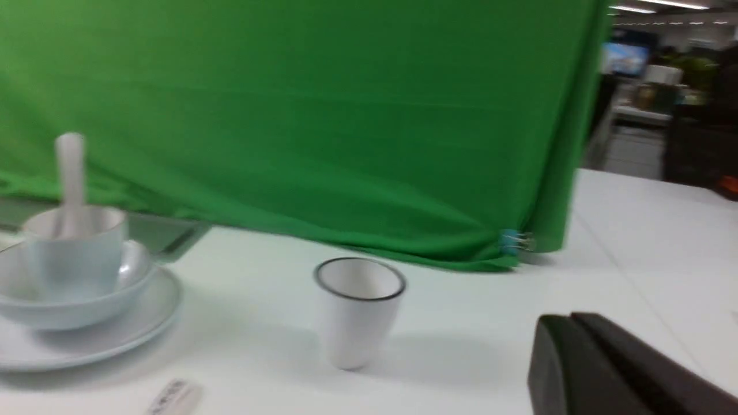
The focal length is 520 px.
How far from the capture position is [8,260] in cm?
44.1

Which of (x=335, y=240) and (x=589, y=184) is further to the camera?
(x=589, y=184)

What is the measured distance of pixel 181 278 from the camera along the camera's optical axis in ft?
1.773

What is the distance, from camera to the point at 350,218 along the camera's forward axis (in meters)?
0.663

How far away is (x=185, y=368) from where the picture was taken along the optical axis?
414mm

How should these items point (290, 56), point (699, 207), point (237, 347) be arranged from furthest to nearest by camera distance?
1. point (699, 207)
2. point (290, 56)
3. point (237, 347)

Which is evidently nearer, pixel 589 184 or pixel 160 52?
pixel 160 52

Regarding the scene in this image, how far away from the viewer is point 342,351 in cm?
42.9

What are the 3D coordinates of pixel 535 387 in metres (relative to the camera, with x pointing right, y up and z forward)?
(0.032, -0.035, 0.106)

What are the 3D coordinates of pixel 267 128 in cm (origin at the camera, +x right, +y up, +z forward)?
(-13.6, 10.8, 63.7)

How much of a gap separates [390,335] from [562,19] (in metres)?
0.381

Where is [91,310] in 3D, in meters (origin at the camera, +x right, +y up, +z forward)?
(-0.219, -0.071, 0.400)

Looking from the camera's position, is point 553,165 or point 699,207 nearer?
point 553,165

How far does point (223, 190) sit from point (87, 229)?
0.230 meters

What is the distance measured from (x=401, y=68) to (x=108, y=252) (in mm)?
360

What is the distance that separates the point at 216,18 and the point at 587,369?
24.09 inches

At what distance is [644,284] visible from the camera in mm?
708

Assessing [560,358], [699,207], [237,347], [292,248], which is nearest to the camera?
[560,358]

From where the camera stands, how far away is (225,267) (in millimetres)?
576

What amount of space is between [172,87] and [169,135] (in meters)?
0.059

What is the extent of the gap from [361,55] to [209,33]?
178mm

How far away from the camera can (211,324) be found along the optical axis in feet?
1.553

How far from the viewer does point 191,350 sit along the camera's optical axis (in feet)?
1.429
